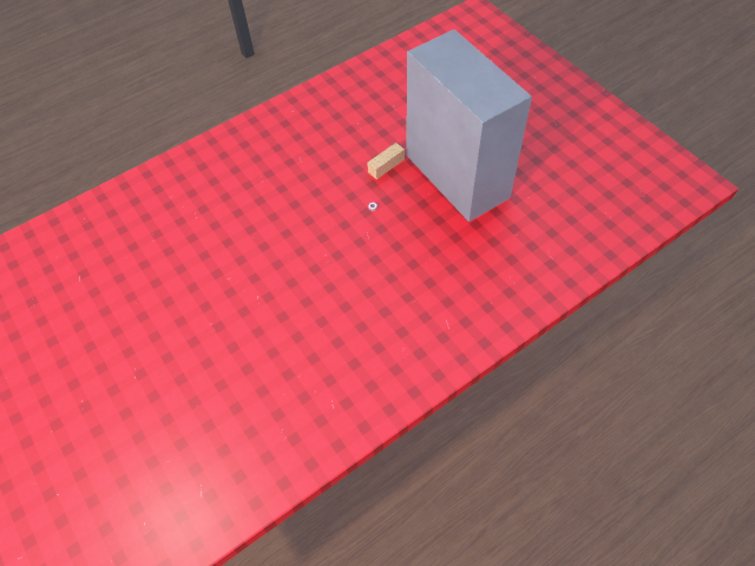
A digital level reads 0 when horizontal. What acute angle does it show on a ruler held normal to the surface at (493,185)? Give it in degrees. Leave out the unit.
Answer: 0
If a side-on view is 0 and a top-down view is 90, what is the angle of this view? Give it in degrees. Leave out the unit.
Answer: 58
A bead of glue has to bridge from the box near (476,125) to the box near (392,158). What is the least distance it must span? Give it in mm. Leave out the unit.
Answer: 8
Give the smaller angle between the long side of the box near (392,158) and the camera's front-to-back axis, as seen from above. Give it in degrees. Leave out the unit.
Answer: 51
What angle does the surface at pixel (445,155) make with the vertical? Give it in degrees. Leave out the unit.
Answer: 0
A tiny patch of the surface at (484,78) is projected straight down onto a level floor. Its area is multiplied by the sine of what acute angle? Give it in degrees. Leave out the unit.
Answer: 90
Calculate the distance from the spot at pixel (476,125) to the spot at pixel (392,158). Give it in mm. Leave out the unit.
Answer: 251
